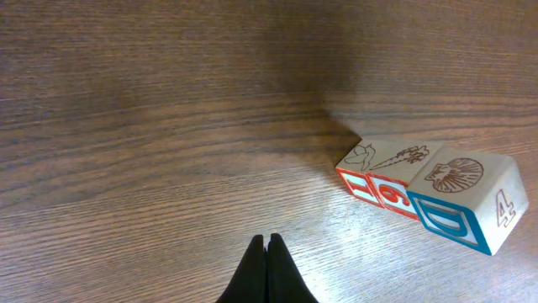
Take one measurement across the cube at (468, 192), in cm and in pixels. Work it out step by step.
True size ≈ 4.1 cm
Edges: (450, 239), (485, 153)
Size in pixels = √((485 − 450)² + (239 − 153)²) = 93 px
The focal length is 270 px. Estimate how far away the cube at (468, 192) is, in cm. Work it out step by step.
Depth = focal length × true size ÷ size in pixels = 270 × 4.1 ÷ 93 = 11.9 cm
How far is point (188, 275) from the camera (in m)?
0.152
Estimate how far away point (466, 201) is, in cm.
10.6
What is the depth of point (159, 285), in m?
0.147
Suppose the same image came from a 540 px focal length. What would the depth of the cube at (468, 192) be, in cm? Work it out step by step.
Depth = focal length × true size ÷ size in pixels = 540 × 4.1 ÷ 93 = 23.8 cm
